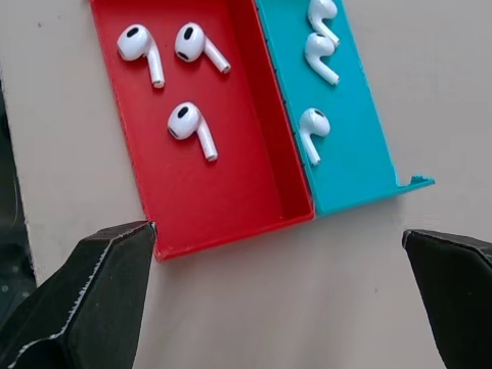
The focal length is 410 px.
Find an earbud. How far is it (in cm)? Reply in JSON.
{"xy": [135, 43], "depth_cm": 19.5}
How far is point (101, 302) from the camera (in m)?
0.07
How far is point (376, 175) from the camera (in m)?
0.23
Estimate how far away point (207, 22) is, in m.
0.22
